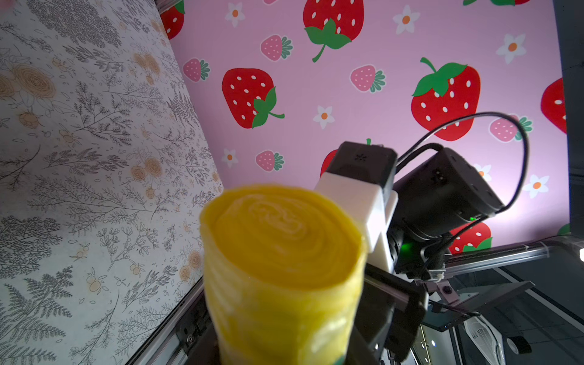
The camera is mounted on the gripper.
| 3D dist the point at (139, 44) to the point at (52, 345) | 54 cm |
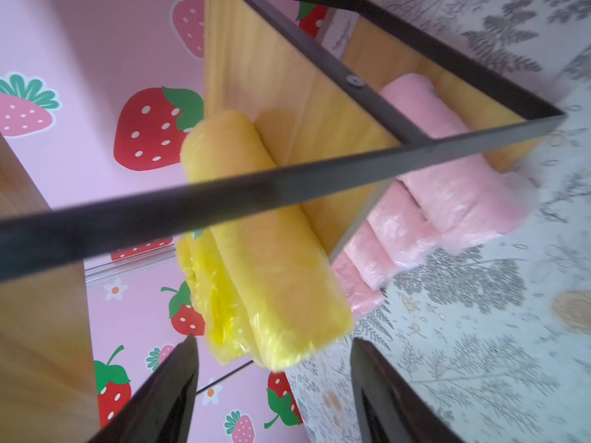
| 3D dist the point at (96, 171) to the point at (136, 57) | 22 cm |
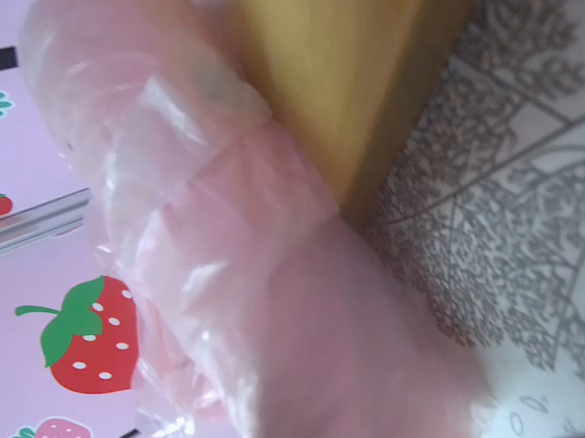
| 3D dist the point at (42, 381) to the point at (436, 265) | 72 cm |
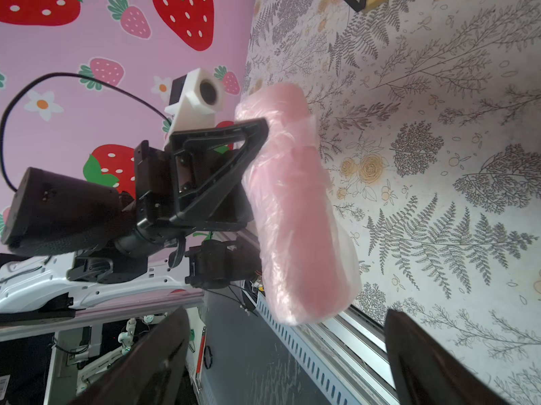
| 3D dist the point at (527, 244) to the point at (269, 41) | 63 cm |
